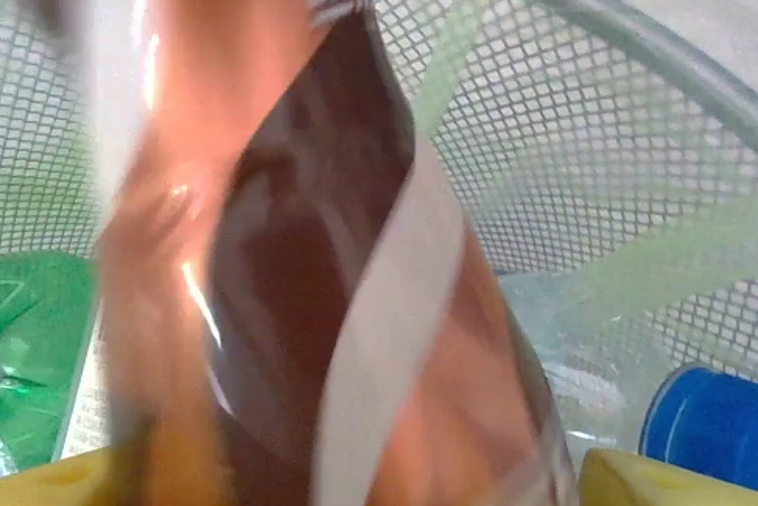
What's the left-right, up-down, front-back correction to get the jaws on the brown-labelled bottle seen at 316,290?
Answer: Left 0.6 cm, up 4.0 cm, back 1.3 cm
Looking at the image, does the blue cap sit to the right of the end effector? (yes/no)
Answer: Yes
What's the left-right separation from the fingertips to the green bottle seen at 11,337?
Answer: Left 9.3 cm
